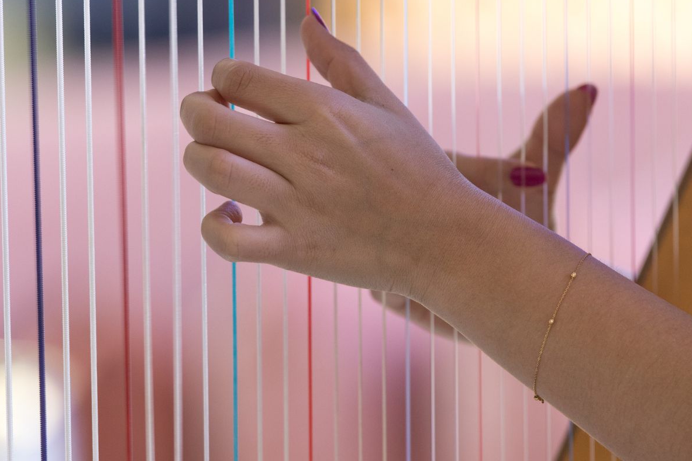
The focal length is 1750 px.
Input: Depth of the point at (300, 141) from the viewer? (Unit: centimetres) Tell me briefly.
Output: About 71.2 centimetres from the camera.
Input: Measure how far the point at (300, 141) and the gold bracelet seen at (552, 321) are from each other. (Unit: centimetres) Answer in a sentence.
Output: The distance is about 12.9 centimetres.
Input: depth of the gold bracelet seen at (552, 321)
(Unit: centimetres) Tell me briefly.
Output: Close to 72.4 centimetres.
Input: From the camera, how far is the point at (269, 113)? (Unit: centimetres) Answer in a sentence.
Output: The depth is 72.3 centimetres.
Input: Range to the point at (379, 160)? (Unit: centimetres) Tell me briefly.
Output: Maybe 72.1 centimetres.
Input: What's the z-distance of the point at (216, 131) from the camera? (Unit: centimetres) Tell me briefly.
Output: Looks like 70.0 centimetres.
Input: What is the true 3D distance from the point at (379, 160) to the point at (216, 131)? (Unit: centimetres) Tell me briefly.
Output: Just about 7.0 centimetres.
